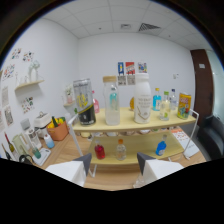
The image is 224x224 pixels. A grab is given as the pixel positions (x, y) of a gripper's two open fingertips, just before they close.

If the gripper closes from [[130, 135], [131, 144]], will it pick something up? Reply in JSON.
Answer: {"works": false, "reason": "misses"}

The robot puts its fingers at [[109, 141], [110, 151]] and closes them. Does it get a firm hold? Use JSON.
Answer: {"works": false, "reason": "misses"}

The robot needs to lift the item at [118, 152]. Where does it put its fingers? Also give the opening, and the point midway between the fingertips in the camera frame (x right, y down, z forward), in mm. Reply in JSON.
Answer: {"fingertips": [[114, 149], [128, 144]], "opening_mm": 56, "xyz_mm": [36, 128, 309]}

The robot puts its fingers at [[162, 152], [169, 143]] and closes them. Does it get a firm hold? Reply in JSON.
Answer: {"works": false, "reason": "misses"}

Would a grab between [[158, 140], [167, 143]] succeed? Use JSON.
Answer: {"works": true}

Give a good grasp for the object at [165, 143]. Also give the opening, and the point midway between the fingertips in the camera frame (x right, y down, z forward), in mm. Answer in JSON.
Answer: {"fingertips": [[157, 140], [168, 143]], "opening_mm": 53, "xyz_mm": [205, 119, 294]}

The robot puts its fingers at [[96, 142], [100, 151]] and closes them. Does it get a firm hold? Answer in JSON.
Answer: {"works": true}

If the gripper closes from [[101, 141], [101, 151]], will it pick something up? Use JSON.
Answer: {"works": true}

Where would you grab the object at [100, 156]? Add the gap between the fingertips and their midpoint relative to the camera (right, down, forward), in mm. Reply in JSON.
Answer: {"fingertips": [[91, 147], [105, 145]], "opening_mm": 57, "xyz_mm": [-53, 135, 325]}

